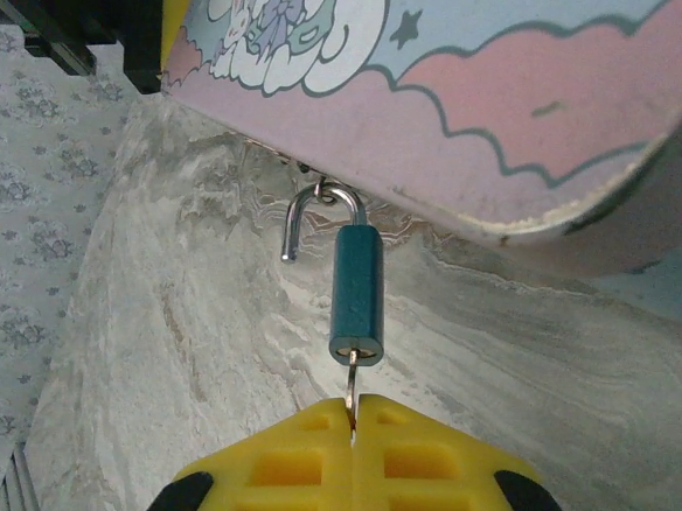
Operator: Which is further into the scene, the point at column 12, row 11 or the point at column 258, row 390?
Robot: The point at column 258, row 390.
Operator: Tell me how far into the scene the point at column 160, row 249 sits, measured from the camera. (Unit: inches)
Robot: 13.9 inches.
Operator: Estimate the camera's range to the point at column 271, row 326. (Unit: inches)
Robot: 8.1 inches.
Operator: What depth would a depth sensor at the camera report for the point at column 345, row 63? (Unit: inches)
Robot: 3.0 inches.
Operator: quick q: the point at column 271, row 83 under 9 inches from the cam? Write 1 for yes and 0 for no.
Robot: 1
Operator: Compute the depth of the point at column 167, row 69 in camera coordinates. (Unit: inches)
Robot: 6.4 inches.
